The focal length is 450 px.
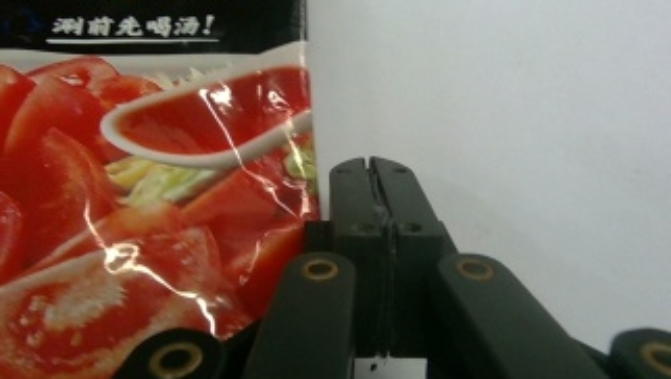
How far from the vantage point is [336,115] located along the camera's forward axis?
0.14 m

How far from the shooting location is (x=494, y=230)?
12.5 centimetres

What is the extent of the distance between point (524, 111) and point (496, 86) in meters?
0.01

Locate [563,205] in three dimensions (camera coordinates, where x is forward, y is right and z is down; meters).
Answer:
(0.128, 0.064, 0.004)

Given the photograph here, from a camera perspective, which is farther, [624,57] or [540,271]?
[624,57]

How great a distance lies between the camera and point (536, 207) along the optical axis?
12.7 cm

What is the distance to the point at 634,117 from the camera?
0.14 m

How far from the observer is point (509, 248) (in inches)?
4.83

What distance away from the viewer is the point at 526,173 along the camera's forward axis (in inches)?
5.16

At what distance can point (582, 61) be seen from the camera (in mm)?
147

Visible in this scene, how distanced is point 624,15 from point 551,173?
71 mm

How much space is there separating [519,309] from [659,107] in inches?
4.60

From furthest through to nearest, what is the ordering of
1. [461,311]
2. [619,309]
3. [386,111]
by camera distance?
1. [386,111]
2. [619,309]
3. [461,311]

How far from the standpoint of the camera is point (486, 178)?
130 millimetres

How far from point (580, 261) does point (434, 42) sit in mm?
80

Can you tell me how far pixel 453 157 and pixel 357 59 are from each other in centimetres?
4.5

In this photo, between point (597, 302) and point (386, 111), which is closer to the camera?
point (597, 302)

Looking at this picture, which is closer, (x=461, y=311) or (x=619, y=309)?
(x=461, y=311)

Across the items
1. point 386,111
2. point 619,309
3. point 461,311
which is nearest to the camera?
point 461,311

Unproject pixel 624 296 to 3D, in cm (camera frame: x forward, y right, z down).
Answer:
(11.9, 7.4, 2.8)

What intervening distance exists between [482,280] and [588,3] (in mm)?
136

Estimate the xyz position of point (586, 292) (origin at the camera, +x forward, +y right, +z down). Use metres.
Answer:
(0.119, 0.065, 0.027)

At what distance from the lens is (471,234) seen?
124mm
